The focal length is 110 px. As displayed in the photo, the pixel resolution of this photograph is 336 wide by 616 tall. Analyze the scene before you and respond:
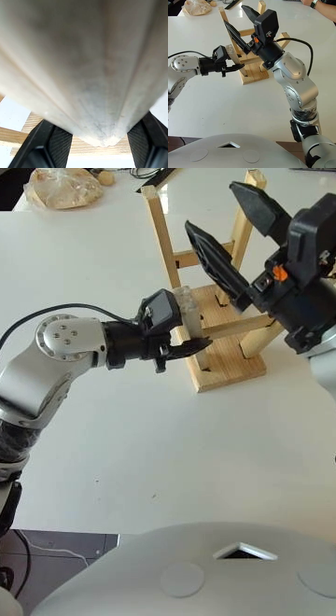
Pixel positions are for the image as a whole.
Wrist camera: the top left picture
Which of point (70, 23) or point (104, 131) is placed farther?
point (104, 131)

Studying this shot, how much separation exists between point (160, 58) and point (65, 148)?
0.08 metres

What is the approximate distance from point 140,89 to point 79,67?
0.100 ft

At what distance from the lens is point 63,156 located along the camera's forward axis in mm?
69

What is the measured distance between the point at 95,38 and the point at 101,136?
0.214 ft

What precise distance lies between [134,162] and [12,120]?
12.65 inches

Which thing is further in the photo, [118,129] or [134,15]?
[118,129]

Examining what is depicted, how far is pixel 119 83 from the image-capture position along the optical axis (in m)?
0.04

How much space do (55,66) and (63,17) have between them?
1.7 centimetres

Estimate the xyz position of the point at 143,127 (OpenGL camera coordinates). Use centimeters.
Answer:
(3.4, -2.5, -5.5)

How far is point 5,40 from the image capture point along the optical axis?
0.04 metres

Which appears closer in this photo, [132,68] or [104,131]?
[132,68]

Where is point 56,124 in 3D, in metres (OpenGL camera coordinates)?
(-0.017, -0.026, -0.067)

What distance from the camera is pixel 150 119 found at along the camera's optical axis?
0.06m

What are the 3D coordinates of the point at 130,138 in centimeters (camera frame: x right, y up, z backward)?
(3.5, -4.1, -7.5)

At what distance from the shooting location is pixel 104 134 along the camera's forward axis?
71 mm

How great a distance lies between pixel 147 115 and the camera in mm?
60

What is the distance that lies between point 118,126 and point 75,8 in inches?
2.49

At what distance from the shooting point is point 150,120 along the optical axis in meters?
0.06

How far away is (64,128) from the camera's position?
0.07 meters

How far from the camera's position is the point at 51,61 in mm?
43
